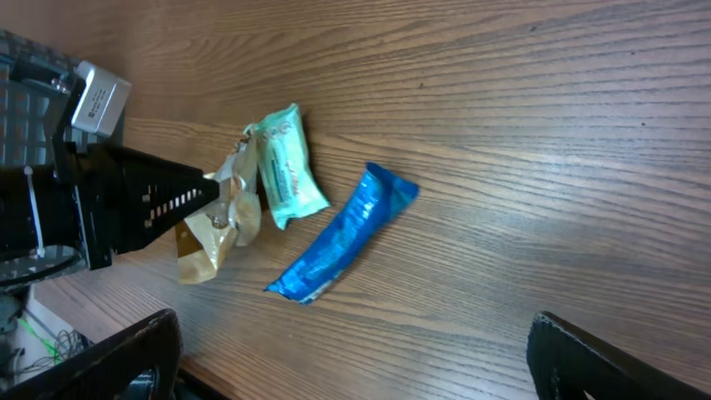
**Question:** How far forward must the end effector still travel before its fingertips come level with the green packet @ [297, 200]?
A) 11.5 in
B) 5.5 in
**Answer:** A

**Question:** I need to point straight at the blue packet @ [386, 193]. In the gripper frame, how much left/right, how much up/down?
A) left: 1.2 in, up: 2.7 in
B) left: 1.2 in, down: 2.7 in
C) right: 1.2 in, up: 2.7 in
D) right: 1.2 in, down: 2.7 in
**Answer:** D

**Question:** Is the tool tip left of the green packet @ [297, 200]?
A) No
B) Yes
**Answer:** A

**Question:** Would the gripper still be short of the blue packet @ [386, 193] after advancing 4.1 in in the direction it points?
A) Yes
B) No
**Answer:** A

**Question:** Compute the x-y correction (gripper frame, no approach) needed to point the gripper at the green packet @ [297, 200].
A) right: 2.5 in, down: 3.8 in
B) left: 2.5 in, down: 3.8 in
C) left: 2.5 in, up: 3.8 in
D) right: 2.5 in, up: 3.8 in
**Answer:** B

